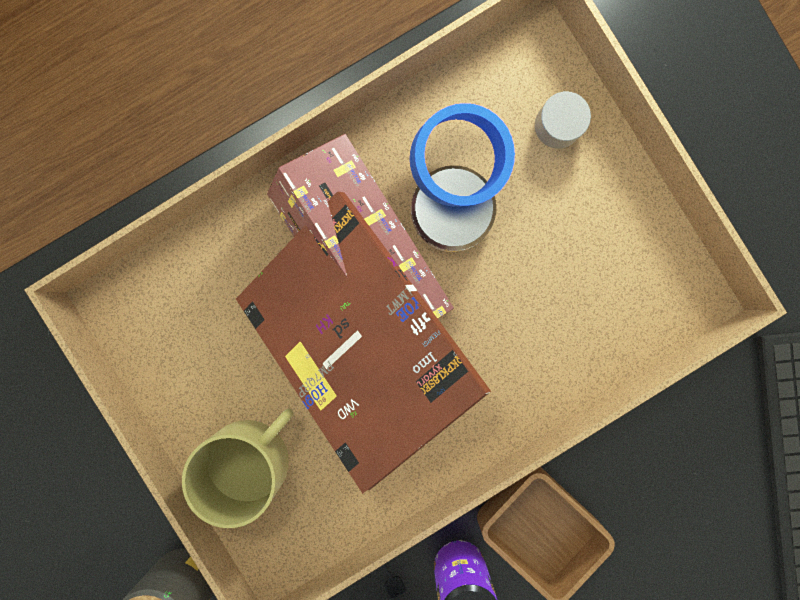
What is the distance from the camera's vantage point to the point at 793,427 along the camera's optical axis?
79.8cm

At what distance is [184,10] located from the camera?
5.183 ft

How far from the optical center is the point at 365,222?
0.716 meters

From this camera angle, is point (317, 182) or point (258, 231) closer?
point (317, 182)

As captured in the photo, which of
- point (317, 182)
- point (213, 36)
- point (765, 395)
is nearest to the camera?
point (317, 182)

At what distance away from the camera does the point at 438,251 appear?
0.812 m

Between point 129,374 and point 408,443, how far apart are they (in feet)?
1.040

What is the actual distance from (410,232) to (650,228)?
0.817ft

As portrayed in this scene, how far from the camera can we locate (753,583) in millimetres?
815

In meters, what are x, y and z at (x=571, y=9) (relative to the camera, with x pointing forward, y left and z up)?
(0.778, -0.171, 0.289)

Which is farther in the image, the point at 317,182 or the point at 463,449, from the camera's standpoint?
the point at 463,449

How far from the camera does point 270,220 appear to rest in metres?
0.812

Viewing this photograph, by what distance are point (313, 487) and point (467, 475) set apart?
160mm

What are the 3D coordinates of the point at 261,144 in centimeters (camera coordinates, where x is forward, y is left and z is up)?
(73.9, 13.1, 14.7)

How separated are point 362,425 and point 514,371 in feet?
0.614

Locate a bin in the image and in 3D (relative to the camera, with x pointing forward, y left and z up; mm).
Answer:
(545,534), at (812, -151, -243)

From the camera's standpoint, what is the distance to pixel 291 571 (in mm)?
812

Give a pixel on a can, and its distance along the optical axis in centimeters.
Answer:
(453, 220), 77.7 centimeters

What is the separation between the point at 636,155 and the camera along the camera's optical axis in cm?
81.1
